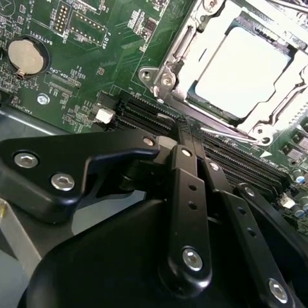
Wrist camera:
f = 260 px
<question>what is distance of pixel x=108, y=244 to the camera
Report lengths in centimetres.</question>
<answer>6.5 cm</answer>
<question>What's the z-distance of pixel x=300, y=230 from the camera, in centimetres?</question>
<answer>22.6 cm</answer>
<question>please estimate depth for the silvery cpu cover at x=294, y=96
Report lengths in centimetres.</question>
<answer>15.2 cm</answer>
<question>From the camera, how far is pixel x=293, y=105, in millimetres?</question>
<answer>158 mm</answer>
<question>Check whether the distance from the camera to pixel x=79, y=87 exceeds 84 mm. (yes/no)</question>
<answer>yes</answer>
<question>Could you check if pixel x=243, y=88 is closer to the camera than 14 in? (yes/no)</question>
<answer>yes</answer>
